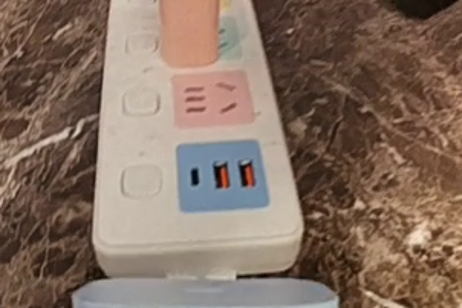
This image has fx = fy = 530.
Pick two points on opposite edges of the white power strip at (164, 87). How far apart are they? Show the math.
Real size ~ 7.6 cm
Opposite edges: (103, 87), (271, 87)
Size in the image = 271 - 103 = 168 px
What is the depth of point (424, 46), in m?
0.30
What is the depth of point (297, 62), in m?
0.29
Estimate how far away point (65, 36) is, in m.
0.31
